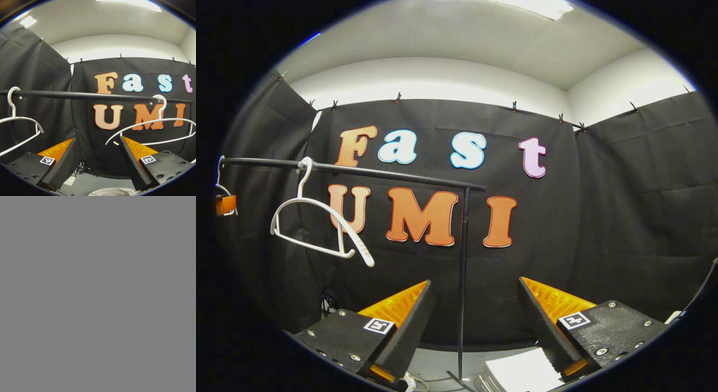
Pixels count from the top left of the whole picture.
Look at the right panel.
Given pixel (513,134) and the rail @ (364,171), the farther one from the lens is pixel (513,134).
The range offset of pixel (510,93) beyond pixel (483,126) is 0.643 m.
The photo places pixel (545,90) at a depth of 1.873 m.
